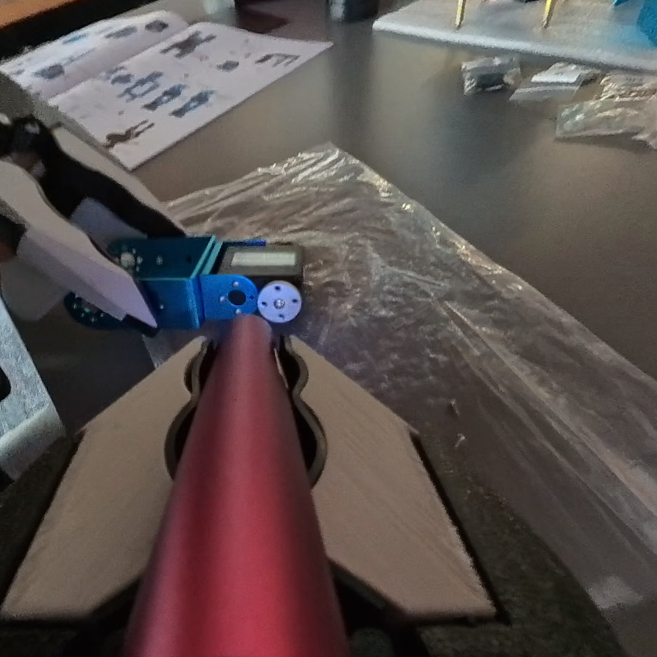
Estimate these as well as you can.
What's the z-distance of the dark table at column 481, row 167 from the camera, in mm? About 325 millimeters from the camera.
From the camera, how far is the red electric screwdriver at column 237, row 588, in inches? 1.7 inches, roughly.
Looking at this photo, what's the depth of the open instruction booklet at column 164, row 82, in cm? Close to 48.5 centimeters.
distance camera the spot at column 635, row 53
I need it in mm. Roughly 403 millimeters from the viewpoint.
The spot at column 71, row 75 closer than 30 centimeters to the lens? No.
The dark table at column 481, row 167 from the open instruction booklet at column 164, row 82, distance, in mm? I get 337 millimeters.
